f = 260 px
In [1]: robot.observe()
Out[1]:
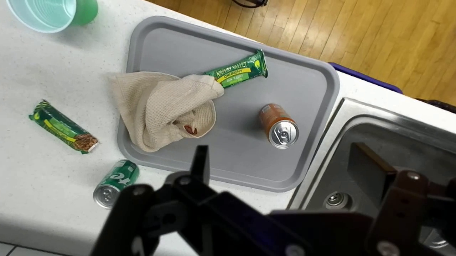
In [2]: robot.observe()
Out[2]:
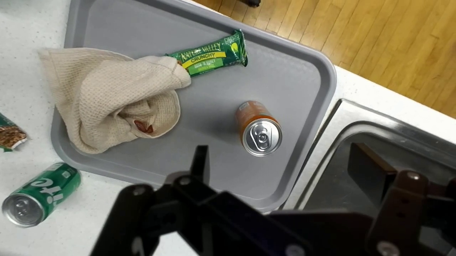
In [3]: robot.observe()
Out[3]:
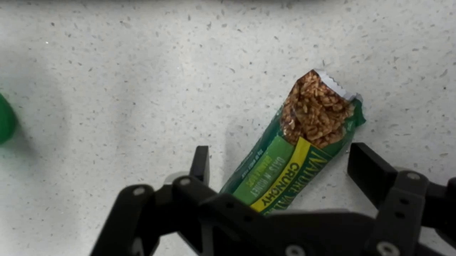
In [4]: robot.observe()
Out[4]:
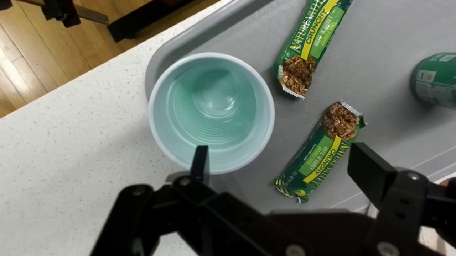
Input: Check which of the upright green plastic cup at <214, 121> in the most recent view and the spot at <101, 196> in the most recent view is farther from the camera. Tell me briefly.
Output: the spot at <101, 196> in the most recent view
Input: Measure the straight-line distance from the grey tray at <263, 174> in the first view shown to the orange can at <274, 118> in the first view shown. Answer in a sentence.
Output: That's roughly 18.6 centimeters.
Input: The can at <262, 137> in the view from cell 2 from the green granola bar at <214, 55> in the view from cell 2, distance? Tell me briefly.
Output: roughly 14.2 centimeters
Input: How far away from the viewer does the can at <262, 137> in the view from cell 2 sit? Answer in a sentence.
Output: The depth is 34.2 centimeters.
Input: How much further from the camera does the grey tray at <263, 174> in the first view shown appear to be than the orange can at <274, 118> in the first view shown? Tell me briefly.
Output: Just about 13.9 centimeters.
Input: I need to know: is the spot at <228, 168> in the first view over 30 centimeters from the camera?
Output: yes
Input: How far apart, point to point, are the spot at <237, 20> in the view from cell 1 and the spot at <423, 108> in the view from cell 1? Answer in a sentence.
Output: The distance is about 94.2 centimeters.
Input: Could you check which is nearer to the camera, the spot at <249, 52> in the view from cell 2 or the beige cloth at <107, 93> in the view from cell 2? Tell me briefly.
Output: The beige cloth at <107, 93> in the view from cell 2.
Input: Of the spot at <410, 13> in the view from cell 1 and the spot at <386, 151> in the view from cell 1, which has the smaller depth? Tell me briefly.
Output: Closer: the spot at <386, 151> in the view from cell 1
